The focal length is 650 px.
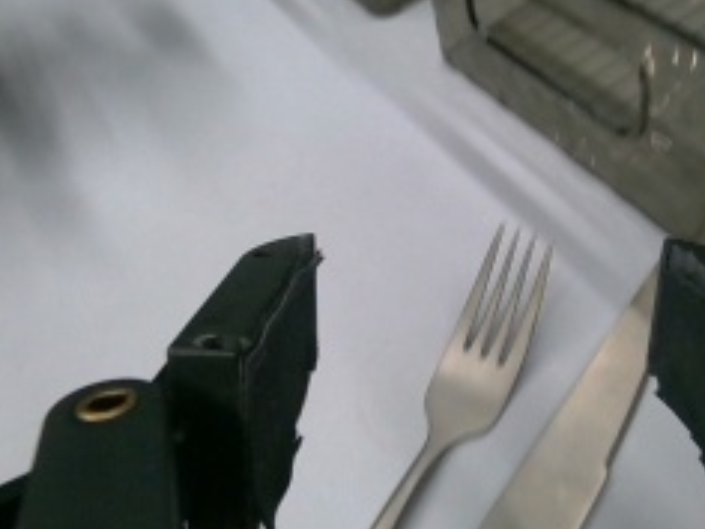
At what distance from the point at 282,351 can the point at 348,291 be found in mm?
142

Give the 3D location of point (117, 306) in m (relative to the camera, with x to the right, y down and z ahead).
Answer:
(-0.084, 0.015, 0.246)

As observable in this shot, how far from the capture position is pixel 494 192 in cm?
22.9

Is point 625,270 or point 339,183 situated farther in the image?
point 339,183

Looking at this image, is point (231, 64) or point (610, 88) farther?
point (231, 64)

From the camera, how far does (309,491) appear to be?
0.614 ft

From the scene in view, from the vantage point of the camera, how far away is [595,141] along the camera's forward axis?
0.204m

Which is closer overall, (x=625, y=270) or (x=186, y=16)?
(x=625, y=270)

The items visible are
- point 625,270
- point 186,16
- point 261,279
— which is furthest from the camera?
point 186,16

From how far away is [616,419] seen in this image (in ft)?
0.570

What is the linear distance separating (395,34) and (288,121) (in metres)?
0.067

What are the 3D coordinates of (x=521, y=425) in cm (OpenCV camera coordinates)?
(4.8, 4.5, 18.1)

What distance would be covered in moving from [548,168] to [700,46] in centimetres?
8.9

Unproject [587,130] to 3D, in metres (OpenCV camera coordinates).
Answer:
(0.077, -0.044, 0.204)

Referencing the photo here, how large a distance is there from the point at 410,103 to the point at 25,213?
17.0 centimetres

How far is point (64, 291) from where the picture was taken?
25.8cm

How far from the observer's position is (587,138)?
0.208 m

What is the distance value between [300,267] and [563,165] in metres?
0.165

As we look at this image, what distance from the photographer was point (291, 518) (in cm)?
18.5

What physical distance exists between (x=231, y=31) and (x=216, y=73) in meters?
0.032

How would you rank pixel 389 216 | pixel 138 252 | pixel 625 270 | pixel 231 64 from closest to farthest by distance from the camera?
pixel 625 270 → pixel 389 216 → pixel 138 252 → pixel 231 64

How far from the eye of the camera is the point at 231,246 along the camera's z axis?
0.248 m

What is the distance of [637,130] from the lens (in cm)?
18.2
